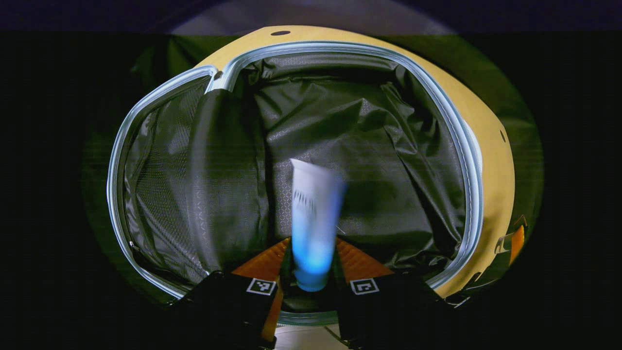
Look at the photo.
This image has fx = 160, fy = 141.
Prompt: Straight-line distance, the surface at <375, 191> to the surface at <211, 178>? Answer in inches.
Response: It's about 6 inches.

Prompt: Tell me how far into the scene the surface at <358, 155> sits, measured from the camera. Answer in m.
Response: Its depth is about 0.16 meters.

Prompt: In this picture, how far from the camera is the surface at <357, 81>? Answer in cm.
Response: 17 centimeters or so.

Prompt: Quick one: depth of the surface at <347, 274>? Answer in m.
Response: Depth: 0.07 meters.

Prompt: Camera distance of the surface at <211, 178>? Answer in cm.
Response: Approximately 9 centimeters.

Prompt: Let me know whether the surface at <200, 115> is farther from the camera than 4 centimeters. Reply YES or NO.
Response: YES.

